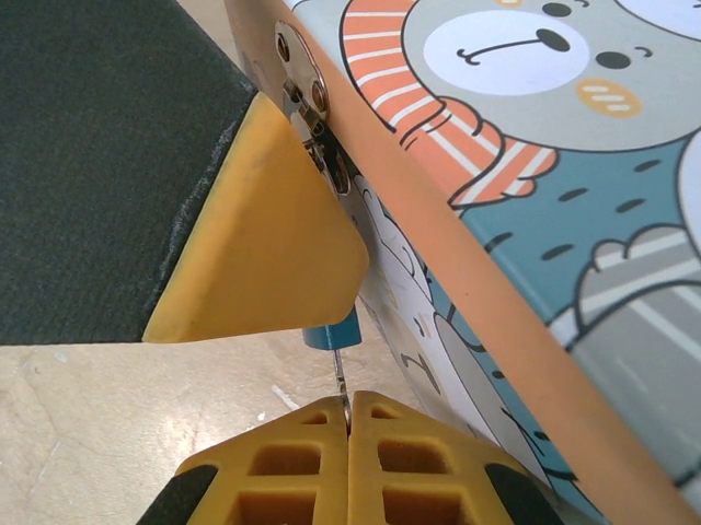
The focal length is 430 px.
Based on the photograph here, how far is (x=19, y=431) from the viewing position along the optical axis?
0.180 metres

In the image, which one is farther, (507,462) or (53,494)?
(53,494)

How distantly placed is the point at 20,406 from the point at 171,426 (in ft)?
0.261

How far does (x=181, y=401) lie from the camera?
0.536ft

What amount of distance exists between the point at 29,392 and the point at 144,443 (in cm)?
6.8

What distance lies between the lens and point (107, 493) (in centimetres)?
15.9

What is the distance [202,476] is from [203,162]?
0.145ft

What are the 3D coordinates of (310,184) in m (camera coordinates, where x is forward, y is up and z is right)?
(0.064, 0.012, -0.006)

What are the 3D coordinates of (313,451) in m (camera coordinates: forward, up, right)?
(0.072, -0.032, -0.007)

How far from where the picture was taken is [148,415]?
0.542ft

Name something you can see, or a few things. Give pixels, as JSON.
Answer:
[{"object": "key", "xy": [340, 385]}, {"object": "cat tin", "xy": [548, 164]}, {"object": "blue padlock", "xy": [332, 331]}]

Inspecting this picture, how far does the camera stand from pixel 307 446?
72 millimetres

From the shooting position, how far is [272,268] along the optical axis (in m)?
0.065

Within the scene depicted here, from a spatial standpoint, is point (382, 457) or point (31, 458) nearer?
point (382, 457)

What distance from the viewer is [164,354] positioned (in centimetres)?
17.3

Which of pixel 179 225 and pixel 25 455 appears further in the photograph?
pixel 25 455

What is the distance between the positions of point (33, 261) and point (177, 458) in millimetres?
135

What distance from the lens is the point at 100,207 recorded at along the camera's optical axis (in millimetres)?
49
